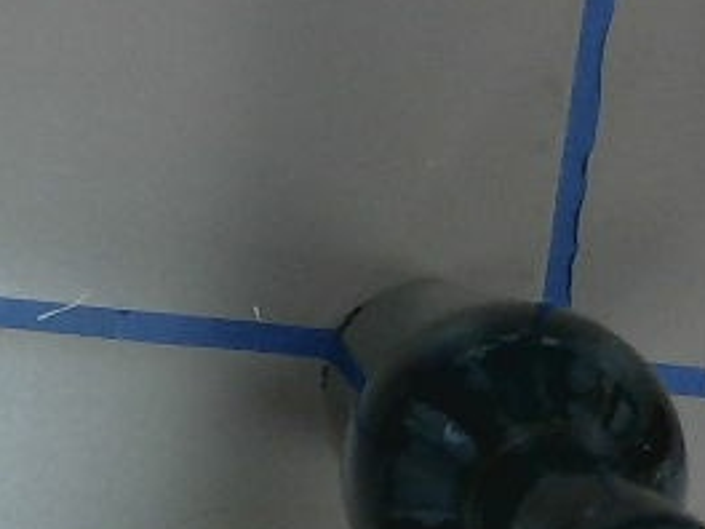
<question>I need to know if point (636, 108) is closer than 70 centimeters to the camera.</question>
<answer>Yes.</answer>
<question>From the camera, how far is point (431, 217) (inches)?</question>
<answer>16.2 inches.</answer>
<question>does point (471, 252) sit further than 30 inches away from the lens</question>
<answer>No.</answer>
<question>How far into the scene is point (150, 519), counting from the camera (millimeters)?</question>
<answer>407 millimeters.</answer>
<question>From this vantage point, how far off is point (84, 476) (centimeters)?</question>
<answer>40.4 centimeters.</answer>
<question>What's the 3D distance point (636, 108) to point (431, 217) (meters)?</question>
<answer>0.076 meters.</answer>
